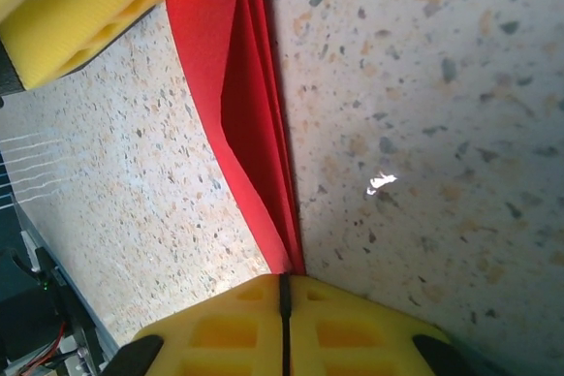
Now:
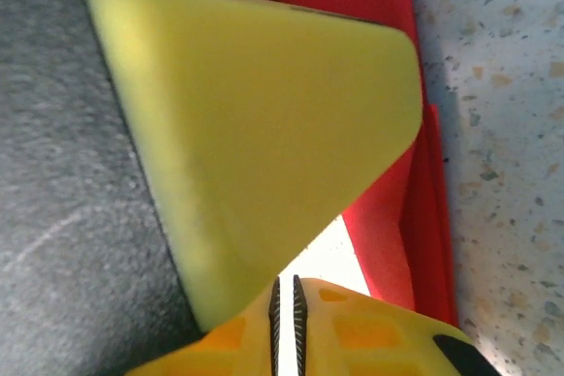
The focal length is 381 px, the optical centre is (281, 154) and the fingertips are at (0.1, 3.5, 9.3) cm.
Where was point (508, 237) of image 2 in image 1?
[340, 71]
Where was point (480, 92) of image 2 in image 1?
out of view
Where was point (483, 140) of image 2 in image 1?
out of view
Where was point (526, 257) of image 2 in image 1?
[358, 90]
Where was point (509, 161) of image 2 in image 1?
out of view
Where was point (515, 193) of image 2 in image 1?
[340, 12]
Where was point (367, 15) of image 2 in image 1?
out of view
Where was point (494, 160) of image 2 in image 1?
out of view
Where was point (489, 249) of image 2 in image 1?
[326, 92]
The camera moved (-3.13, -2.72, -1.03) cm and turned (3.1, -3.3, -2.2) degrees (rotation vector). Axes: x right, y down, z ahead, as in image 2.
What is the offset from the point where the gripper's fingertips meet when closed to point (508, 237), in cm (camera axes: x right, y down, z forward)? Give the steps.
In image 1: (340, 71)
Lens distortion: small
With the camera's turn undone = (340, 71) rotated by (-3.1, 3.3, 2.2) degrees = (365, 94)
Disparity in x = 365 - 508 = -143 px
Pixels from centre = 365 - 281 = 84 px
Depth = (focal length * move right - pixels from centre * move ahead) / disparity = (381 * (-3.13) - 84 * (-1.03)) / (-143) = (-1192.53 - (-86.52)) / (-143) = -1106.01 / (-143) = 7.7 cm
Right of the camera = (x - centre x) * depth / focal length = (508 - 281) * 7.7 / 381 = 4.6 cm
Down from the camera = (y - centre y) * depth / focal length = (237 - 154) * 7.7 / 381 = 1.7 cm
Offset = (right, down, depth) - fingertips = (4.6, 1.7, 7.7) - (0.1, 3.5, 9.3) = (4.5, -1.8, -1.6) cm
Would the fingertips close on that exact spot? no
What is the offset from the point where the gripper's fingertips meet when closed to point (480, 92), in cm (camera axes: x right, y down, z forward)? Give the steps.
In image 1: out of view, so can't triangulate
Estimated depth ≈ 7.4 cm
Right of the camera = (x - centre x) * depth / focal length = (480 - 281) * 7.4 / 381 = 3.9 cm
Down from the camera = (y - centre y) * depth / focal length = (92 - 154) * 7.4 / 381 = -1.2 cm
Offset = (right, down, depth) - fingertips = (3.9, -1.2, 7.4) - (0.1, 3.5, 9.3) = (3.8, -4.7, -1.9) cm
Would the fingertips close on that exact spot? no
